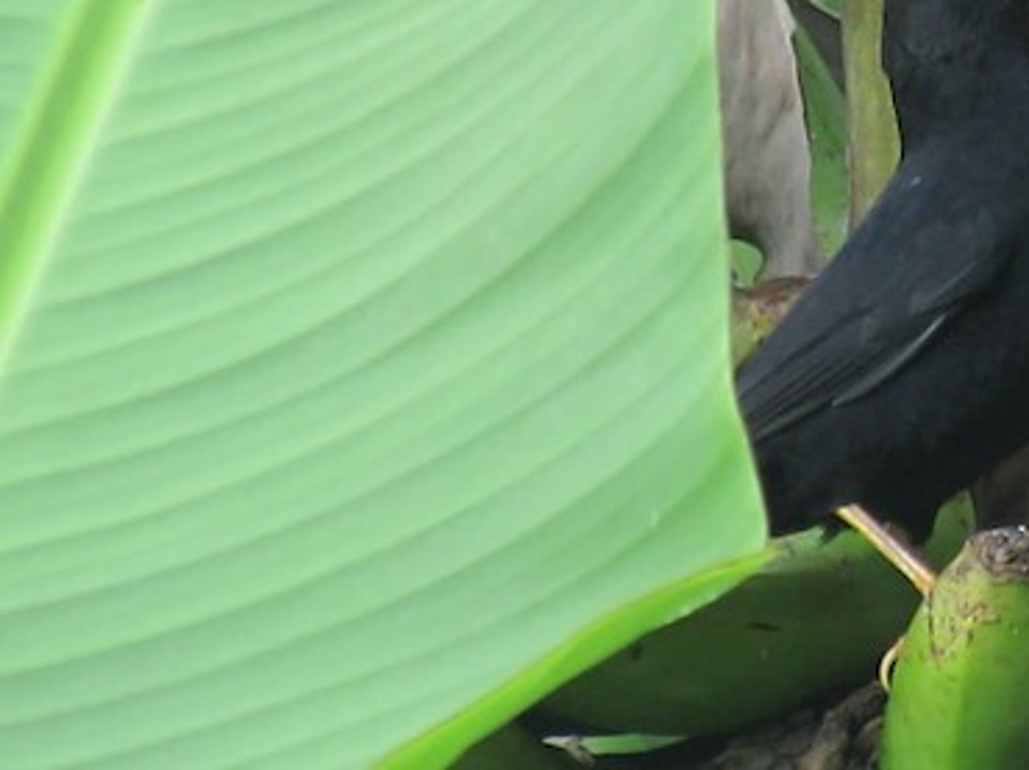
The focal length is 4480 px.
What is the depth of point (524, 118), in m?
0.78
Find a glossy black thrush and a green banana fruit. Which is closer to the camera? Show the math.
Glossy black thrush: at (949, 257), depth ≈ 126.1 cm
Green banana fruit: at (763, 643), depth ≈ 106.1 cm
Compare the depths: 106.1 < 126.1
Closer to the camera: green banana fruit
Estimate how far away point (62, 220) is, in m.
0.77
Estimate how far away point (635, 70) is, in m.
0.77
